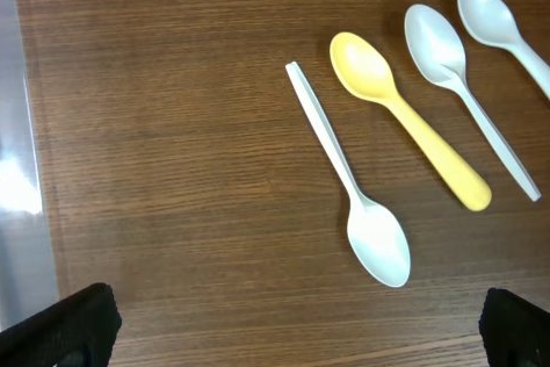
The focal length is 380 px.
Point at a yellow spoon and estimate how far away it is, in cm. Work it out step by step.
Location: (406, 114)
Endpoints: (332, 40), (490, 199)
Span in pixels = √((490 - 332)² + (199 - 40)²) = 224 px
Physical span ≈ 15.8 cm
Depth = focal length × physical span / span in pixels = 380 × 15.8 / 224 = 26.8 cm
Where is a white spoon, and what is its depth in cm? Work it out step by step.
Location: (354, 196)
Endpoints: (289, 63), (401, 286)
Span in pixels = √((401 - 289)² + (286 - 63)²) = 250 px
Physical span ≈ 17.1 cm
Depth = focal length × physical span / span in pixels = 380 × 17.1 / 250 = 26.0 cm
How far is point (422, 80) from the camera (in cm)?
26.8
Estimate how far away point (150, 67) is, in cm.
25.1
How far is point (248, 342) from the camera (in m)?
0.261
